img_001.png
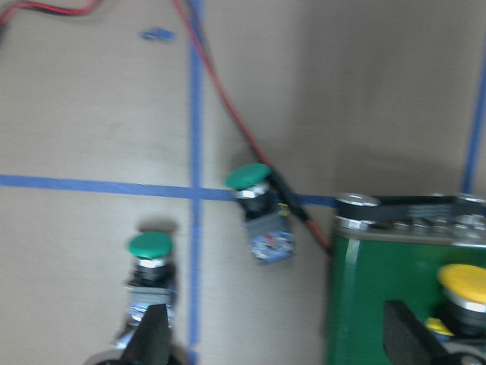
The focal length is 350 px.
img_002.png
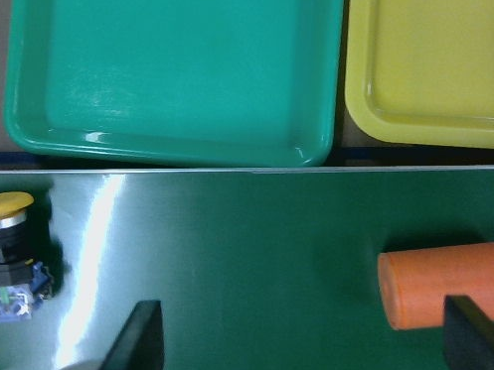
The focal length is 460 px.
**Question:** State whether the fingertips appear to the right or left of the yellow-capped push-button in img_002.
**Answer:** Right

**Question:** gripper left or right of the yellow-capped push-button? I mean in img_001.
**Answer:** Left

